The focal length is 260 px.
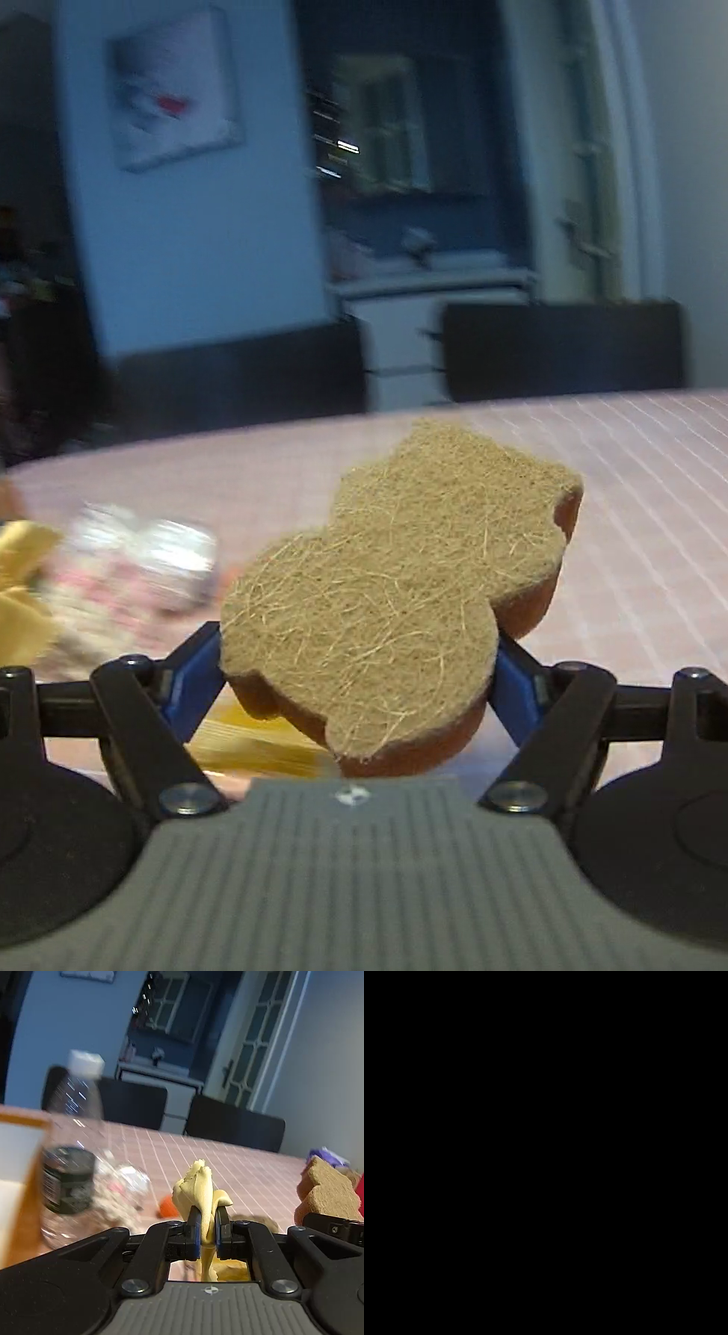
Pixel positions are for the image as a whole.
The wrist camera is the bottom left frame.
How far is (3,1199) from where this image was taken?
310 millimetres

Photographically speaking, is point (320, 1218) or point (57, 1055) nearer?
point (320, 1218)

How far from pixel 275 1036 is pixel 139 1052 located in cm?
141.0

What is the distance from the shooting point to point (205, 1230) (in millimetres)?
133

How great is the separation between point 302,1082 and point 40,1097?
182.1cm

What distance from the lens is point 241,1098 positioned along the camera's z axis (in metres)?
1.762

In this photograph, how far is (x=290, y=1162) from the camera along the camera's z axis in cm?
88.0

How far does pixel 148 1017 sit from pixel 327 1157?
206.3 centimetres

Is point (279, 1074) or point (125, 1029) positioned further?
point (125, 1029)

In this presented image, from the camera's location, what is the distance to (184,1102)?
2.116m

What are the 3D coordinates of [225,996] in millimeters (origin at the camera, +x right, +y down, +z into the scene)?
(357, -1423, 1974)

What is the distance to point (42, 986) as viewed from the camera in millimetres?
1375

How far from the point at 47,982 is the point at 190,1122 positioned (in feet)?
5.323

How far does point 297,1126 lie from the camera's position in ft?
3.660

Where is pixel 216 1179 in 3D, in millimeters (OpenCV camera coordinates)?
(80, 62, 597)

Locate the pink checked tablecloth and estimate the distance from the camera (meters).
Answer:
(244,1162), 0.746 meters

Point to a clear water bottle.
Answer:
(73,1162)

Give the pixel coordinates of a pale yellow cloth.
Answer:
[200,1188]

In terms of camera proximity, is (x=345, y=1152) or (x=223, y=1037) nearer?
(x=345, y=1152)

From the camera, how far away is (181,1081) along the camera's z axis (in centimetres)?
204.1
